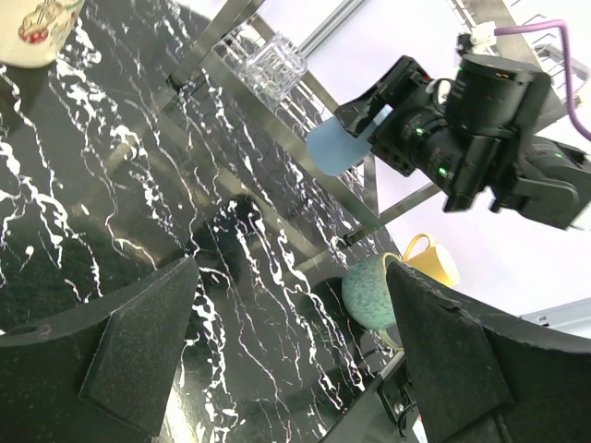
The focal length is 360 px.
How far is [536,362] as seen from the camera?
0.200 ft

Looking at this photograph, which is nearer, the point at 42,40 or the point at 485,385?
the point at 485,385

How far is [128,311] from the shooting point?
0.091m

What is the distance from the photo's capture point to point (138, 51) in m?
0.483

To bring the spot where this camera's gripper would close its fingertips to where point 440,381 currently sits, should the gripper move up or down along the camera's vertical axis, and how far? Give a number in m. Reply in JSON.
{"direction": "down", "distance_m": 0.024}

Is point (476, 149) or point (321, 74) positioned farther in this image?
point (321, 74)

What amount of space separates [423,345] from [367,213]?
49.9 cm

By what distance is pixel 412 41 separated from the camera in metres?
0.817

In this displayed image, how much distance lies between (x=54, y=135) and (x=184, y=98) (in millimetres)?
212

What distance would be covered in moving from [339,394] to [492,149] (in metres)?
0.321

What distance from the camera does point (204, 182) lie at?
0.448 metres

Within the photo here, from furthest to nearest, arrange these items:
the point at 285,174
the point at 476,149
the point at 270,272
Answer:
1. the point at 285,174
2. the point at 270,272
3. the point at 476,149

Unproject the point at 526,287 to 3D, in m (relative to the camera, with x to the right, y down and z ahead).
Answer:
(0.475, 0.129, 0.737)

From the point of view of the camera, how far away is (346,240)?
651 millimetres

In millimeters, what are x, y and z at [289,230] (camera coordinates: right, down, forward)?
(-11, 8, 535)

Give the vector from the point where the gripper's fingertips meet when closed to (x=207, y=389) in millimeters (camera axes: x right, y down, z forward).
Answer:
(-77, 125, 164)

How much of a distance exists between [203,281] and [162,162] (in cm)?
14.8

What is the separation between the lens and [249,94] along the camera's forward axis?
49.1cm

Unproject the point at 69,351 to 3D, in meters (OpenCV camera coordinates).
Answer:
(-0.043, 0.024, 0.067)

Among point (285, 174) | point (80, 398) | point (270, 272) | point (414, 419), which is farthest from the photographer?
point (285, 174)

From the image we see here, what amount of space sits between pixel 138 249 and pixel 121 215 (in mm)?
37

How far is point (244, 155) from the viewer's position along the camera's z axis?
1.784ft

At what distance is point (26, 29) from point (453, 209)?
0.416 meters

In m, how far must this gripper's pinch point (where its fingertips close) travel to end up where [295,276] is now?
0.345

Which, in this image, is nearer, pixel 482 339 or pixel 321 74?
pixel 482 339

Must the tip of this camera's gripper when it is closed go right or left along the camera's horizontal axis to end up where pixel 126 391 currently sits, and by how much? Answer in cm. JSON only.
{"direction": "left", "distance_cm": 4.1}

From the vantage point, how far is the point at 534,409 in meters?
0.062
